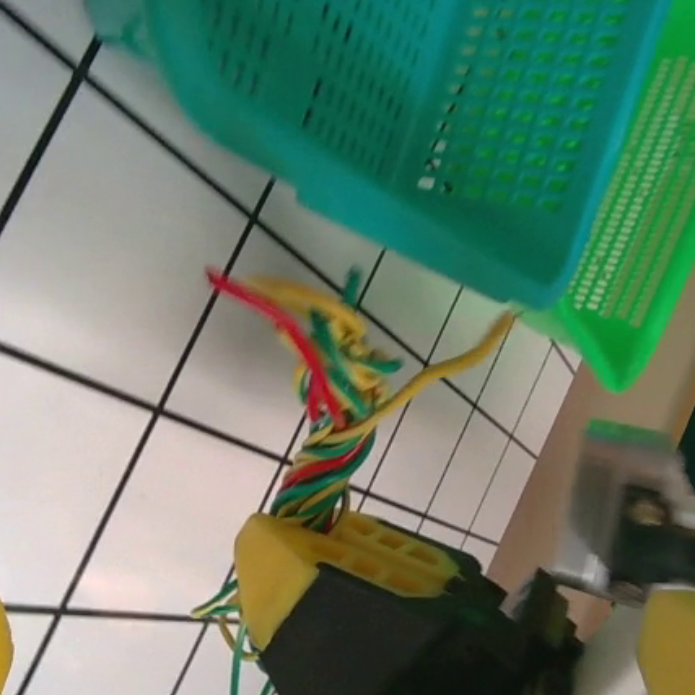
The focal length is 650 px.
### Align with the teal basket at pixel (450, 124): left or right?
Right, judging by the image.

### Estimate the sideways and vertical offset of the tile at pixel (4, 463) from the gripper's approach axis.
Move 12.2 cm left and 6.5 cm down.

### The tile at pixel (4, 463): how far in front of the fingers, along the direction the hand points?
Something like 13.9 cm.

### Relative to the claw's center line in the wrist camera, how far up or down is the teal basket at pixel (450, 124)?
4.4 cm up in the tool frame.

